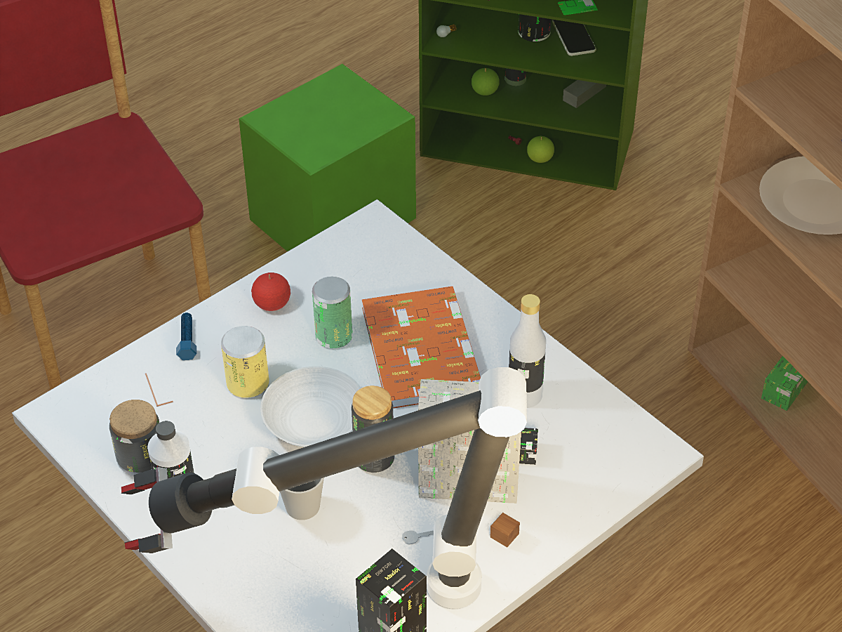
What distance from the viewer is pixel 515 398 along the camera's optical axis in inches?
87.57

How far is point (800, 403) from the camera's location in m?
3.813

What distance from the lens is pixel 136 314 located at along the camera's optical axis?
159.12 inches

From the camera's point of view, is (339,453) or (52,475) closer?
(339,453)

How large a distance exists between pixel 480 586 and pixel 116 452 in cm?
64.3

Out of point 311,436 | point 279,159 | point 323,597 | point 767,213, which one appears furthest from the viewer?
point 279,159

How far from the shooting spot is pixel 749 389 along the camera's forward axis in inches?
151.31

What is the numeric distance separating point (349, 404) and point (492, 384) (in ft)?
2.029

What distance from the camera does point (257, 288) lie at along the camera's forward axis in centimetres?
295.1

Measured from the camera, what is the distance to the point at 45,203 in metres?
3.638

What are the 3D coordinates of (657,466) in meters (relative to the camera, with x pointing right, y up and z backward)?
(0.391, -0.249, -2.739)

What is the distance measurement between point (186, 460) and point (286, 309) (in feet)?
1.449

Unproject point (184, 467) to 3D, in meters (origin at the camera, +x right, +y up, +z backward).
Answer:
(-0.379, -0.242, -2.652)

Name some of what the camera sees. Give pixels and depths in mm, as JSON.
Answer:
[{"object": "book", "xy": [418, 341], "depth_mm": 2907}, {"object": "jar", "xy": [132, 434], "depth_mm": 2664}]

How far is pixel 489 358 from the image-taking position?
9.540 ft

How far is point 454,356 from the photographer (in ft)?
9.456

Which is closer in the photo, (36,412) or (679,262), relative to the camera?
(36,412)

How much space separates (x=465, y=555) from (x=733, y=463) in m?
1.408
